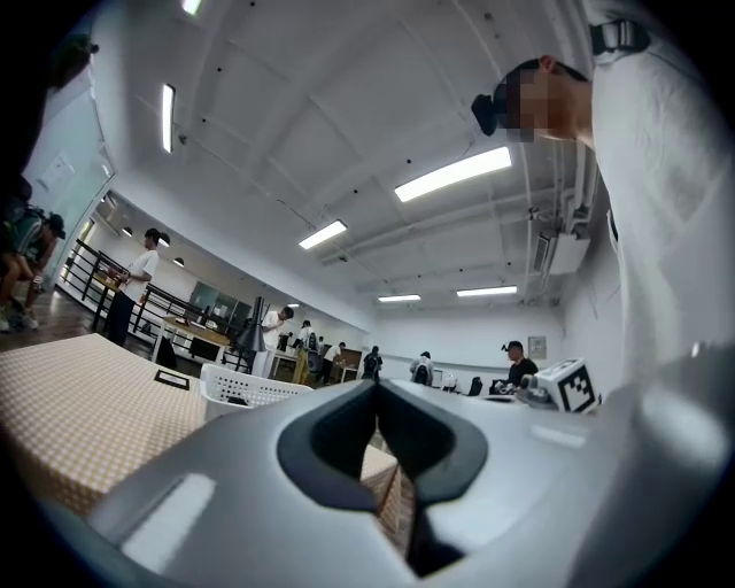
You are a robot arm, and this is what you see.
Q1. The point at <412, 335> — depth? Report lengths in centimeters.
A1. It's roughly 511.3 centimeters from the lens.

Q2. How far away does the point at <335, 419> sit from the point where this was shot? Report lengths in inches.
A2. Close to 2.4 inches.

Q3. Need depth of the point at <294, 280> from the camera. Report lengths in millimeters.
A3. Close to 4151 millimeters.

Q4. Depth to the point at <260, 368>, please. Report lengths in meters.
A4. 2.250 meters or so.

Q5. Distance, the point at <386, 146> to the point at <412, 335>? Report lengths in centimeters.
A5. Approximately 471.8 centimeters.

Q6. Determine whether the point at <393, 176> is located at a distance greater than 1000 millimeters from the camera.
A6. Yes.

